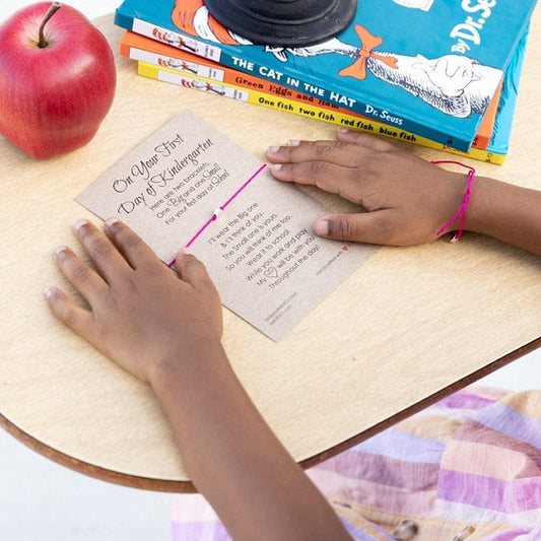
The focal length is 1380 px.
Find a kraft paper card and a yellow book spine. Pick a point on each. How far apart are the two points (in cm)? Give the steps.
Kraft paper card: at (226, 222), depth ≈ 79.7 cm
Yellow book spine: at (301, 110), depth ≈ 84.1 cm
Difference in the image plane ≈ 8.3 cm
Depth difference = 84.1 - 79.7 = 4.4 cm
Straight-line distance = √(difference in the image plane² + depth difference²) = √(8.3² + 4.4²) = 9.4 cm
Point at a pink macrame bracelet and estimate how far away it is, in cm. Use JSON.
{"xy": [462, 206], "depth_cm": 80.1}
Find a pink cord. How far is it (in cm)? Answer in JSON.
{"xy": [218, 212], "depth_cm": 79.8}
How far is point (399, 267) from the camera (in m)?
0.794
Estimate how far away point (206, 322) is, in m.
0.749
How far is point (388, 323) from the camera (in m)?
0.770
